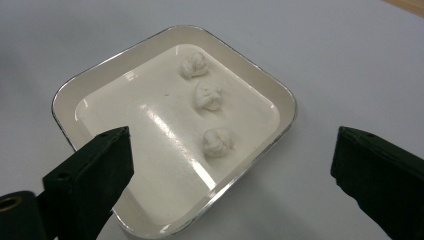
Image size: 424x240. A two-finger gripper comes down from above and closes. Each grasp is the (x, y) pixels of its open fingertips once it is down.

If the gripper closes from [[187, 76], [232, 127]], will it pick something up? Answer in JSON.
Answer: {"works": false, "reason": "blocked"}

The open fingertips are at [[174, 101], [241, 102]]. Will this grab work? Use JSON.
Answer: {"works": true}

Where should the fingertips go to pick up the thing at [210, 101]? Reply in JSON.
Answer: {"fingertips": [[182, 101], [233, 101]]}

